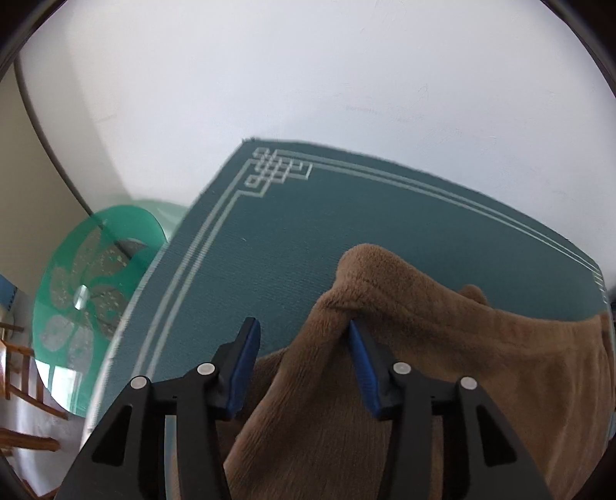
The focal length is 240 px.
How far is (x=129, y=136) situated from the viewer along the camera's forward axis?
30.4 cm

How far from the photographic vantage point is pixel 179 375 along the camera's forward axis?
130 millimetres

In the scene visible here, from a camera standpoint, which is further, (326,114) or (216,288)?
(326,114)

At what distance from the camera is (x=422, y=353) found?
0.123 m

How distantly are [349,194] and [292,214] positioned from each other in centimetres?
6.2

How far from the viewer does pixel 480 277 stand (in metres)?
0.179

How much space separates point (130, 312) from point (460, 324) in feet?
0.782

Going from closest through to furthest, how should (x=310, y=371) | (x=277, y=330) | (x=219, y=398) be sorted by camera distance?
1. (x=219, y=398)
2. (x=310, y=371)
3. (x=277, y=330)

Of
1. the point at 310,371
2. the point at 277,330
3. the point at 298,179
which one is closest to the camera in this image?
the point at 310,371

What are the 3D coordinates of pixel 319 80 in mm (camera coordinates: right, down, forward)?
(17, -195, 200)

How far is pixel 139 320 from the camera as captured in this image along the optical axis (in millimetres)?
147

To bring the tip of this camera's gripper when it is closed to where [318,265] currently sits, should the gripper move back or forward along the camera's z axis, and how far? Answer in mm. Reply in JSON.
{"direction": "forward", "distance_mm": 51}

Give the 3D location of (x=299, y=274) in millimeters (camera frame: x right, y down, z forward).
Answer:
(-3, 9, 177)

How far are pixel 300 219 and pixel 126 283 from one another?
0.347m

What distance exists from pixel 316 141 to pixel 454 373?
0.916 feet

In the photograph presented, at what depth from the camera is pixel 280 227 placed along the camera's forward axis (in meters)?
0.198

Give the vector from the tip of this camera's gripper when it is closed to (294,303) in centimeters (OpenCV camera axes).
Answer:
(-0.6, -0.6, 3.4)

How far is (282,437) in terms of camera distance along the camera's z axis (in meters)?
0.089

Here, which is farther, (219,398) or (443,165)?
(443,165)

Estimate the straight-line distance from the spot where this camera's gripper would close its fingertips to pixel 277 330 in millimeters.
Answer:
31

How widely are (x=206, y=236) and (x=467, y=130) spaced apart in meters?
0.297

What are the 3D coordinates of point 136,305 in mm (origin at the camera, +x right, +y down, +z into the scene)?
(-134, 34, 153)

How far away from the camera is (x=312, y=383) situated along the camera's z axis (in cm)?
10.1

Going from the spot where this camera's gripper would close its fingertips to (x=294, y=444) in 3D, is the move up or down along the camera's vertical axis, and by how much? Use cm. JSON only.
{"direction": "down", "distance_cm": 5.4}

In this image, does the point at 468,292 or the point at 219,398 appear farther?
the point at 468,292

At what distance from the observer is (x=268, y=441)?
0.084m
